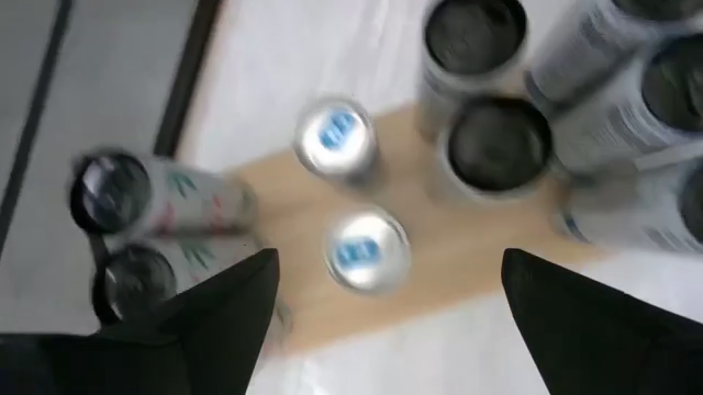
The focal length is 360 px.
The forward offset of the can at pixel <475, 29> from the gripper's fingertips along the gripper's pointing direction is 11.6cm.
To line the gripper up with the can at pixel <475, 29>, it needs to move 5.5cm to the right.
